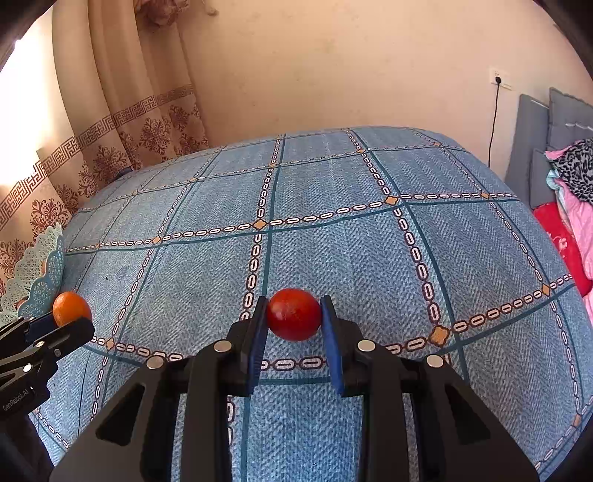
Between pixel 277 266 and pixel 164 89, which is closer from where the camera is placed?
pixel 277 266

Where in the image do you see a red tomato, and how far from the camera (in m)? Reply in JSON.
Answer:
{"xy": [294, 314], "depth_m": 0.107}

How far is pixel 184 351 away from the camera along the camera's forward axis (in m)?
0.13

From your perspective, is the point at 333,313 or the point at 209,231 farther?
the point at 209,231

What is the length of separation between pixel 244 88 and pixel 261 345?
3.444 ft

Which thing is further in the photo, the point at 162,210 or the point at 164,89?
the point at 164,89

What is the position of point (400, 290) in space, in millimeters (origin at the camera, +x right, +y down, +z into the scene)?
(71, 31, 141)

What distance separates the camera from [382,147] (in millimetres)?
290

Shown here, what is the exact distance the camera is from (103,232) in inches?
10.14

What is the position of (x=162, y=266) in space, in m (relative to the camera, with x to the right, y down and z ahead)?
(-0.128, 0.021, 0.196)

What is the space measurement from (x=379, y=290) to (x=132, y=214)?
1.094 ft

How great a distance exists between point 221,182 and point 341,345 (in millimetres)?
269

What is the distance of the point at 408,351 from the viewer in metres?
0.11

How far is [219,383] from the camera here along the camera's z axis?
61 millimetres

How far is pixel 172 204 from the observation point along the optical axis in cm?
27.3

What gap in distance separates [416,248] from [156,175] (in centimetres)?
44.2

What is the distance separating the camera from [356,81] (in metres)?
0.76

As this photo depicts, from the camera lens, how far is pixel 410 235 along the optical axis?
0.552ft
